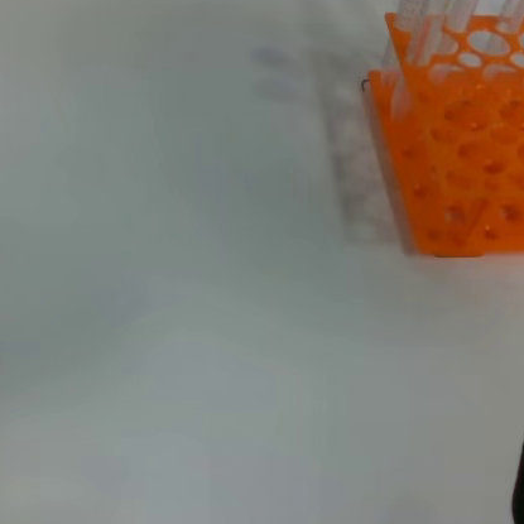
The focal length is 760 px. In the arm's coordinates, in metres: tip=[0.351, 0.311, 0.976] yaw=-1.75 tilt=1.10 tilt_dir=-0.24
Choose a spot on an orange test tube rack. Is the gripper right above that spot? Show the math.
Orange test tube rack: at (495, 160)
Spot straight below the gripper: below the image
Error right in the image ≈ 0.175 m
Error up in the image ≈ 0.266 m
Image right, in the arm's axes = (cos(yaw), sin(yaw)) = (cos(-1.75), sin(-1.75)) = (-0.178, -0.984)
Image up, in the arm's axes = (-sin(yaw), cos(yaw)) = (0.984, -0.178)
Move = error right × image right + error up × image up = 0.175 × (-0.178, -0.984) + 0.266 × (0.984, -0.178) = (0.231, -0.220) m
Goal = tip + move = (0.351, 0.311) + (0.231, -0.220) = (0.582, 0.091) m
Distance to move = √(0.231² + (-0.220)²) = 0.319 m
Lined up (within 0.02 m)? 0.319 ≥ 0.02, so no
